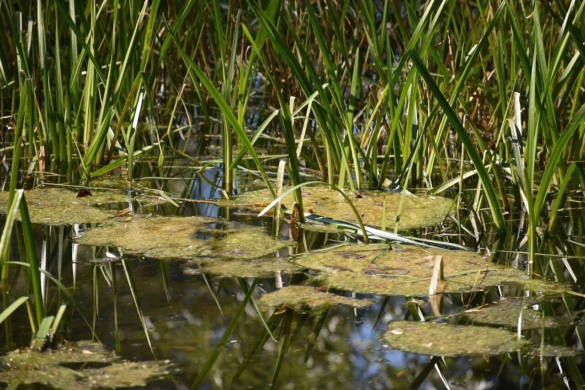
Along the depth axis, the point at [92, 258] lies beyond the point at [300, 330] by 0.4 m.
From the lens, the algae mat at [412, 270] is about 2.4 m away.
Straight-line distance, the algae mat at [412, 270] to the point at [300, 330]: 0.4 m.
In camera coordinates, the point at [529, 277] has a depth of 2.4 m.
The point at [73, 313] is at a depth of 2.1 m.
